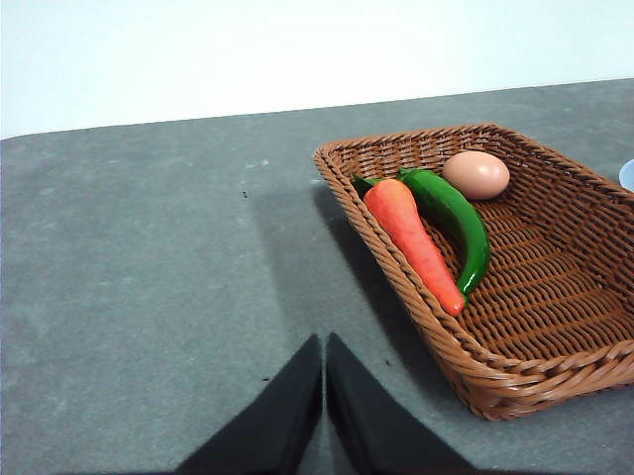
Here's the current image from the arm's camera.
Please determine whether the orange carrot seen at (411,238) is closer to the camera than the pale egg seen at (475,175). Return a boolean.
True
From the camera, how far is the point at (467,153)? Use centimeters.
The camera is 42.1 centimeters from the point at (467,153).
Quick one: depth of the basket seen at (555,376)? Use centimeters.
18.5 centimeters from the camera.
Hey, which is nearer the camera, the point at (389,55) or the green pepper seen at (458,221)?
The green pepper seen at (458,221) is nearer the lens.
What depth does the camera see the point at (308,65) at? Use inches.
Somewhere near 27.7 inches.
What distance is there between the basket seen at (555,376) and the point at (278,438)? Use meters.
Estimated: 0.152 meters.
